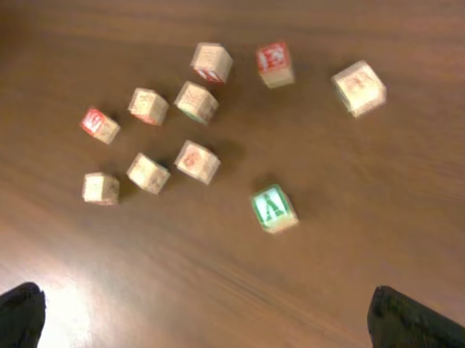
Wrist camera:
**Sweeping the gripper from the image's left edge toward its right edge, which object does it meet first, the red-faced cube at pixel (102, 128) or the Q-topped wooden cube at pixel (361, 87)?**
the red-faced cube

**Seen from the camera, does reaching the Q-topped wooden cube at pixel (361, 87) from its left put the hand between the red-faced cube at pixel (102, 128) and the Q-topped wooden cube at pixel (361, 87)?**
yes

